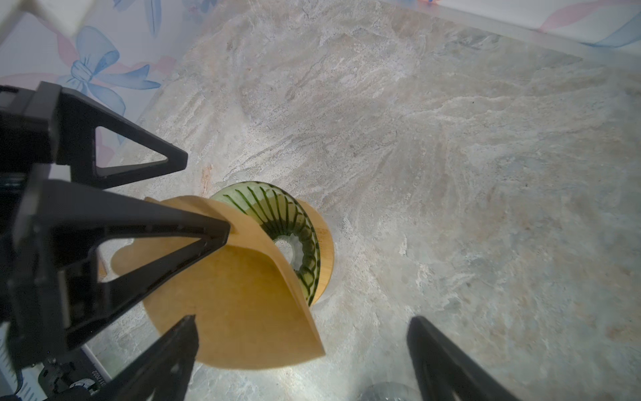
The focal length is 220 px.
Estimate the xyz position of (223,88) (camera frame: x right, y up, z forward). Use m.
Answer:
(-0.146, 0.192, 0.413)

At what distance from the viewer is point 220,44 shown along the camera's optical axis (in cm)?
43.8

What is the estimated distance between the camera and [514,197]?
278 millimetres

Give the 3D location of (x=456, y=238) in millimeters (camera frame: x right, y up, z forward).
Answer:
(193, -45, 282)

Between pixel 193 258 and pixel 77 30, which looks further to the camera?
pixel 77 30

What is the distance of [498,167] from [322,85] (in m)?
0.272

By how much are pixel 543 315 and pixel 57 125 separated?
1.478ft

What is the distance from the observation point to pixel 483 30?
333mm

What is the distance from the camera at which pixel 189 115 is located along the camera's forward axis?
0.415 m

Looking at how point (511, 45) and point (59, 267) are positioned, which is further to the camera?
point (511, 45)

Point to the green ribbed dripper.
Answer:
(298, 226)

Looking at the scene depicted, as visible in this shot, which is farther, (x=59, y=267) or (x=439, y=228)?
(x=439, y=228)

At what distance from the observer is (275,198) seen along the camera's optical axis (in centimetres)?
15.4

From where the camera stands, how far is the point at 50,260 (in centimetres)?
7.1

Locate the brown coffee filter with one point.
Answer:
(243,295)

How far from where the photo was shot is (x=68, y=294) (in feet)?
0.277

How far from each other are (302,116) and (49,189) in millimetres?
330

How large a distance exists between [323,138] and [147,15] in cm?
42.3

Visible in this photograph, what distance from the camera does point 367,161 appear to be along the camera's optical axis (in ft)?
1.073
